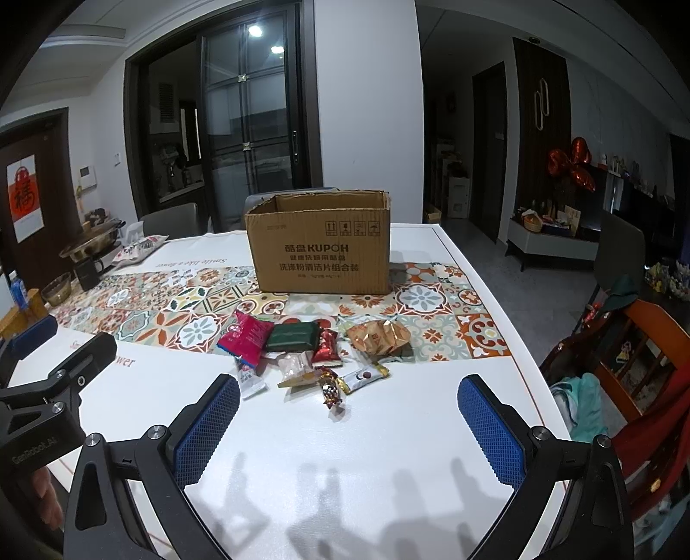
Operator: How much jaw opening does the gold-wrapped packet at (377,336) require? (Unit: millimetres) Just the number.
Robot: 47
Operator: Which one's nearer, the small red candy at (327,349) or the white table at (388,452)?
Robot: white table
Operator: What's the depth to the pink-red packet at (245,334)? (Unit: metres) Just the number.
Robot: 0.309
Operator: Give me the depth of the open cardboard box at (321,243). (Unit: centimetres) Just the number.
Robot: 40.6
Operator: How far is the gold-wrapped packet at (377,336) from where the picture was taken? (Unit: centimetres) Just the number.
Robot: 31.0
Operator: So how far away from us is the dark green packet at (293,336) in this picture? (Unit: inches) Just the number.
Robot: 13.2
